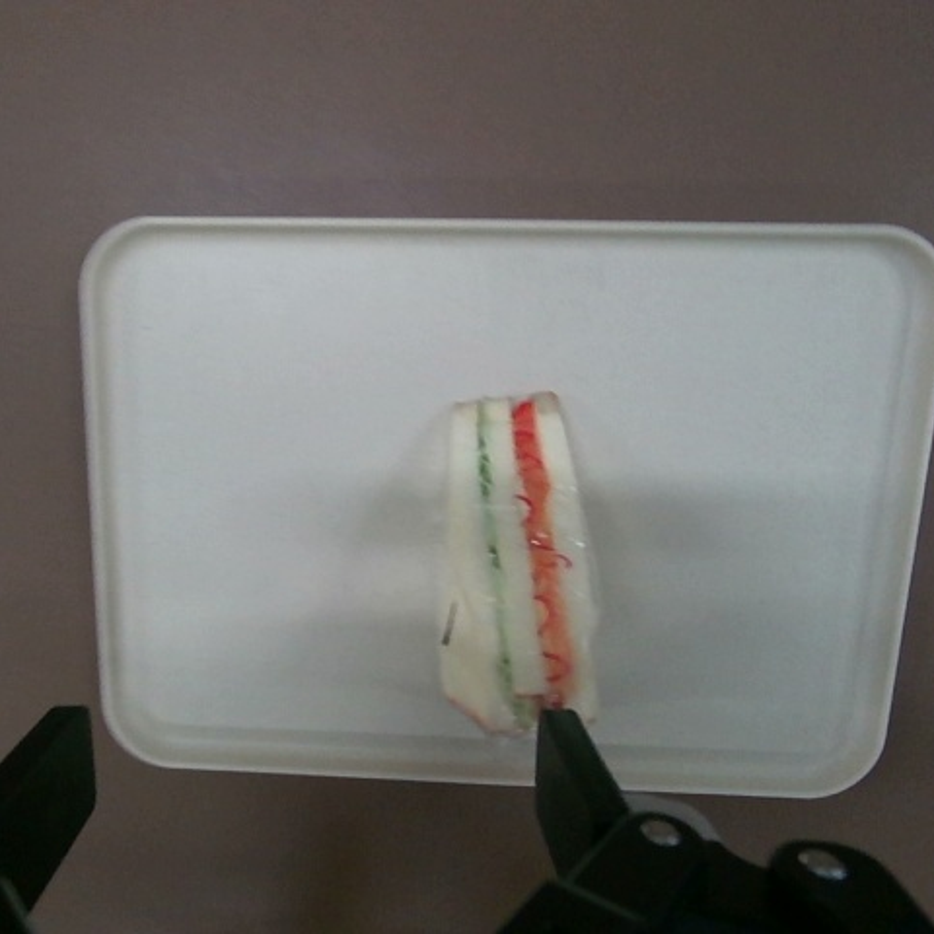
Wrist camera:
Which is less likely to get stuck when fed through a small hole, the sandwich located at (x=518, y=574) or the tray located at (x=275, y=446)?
The sandwich.
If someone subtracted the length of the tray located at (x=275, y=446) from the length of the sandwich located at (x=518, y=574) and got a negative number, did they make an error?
No.
